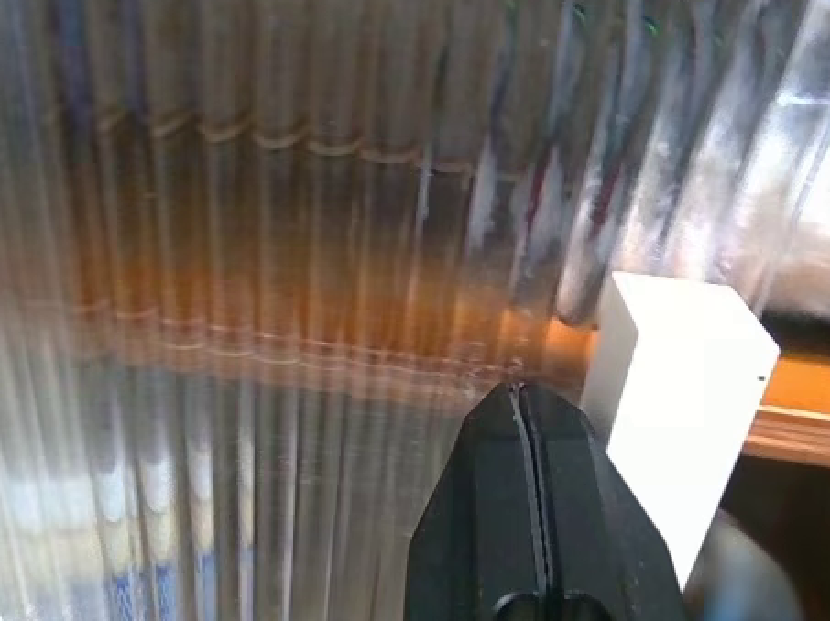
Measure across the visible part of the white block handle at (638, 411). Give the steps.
True size ≈ 2.4 cm
Edge pixels: (583, 390), (740, 451)
Size in pixels = √((740 − 583)² + (451 − 390)²) = 168 px
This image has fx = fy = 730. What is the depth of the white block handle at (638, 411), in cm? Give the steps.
Distance from the camera = focal length × true size / size in pixels = 730 × 2.4 / 168 = 10.4 cm
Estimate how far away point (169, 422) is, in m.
0.133
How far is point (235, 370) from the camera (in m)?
0.128
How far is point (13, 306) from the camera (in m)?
0.119
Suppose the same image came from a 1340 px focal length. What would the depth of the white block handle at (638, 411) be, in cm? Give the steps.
Distance from the camera = focal length × true size / size in pixels = 1340 × 2.4 / 168 = 19.1 cm
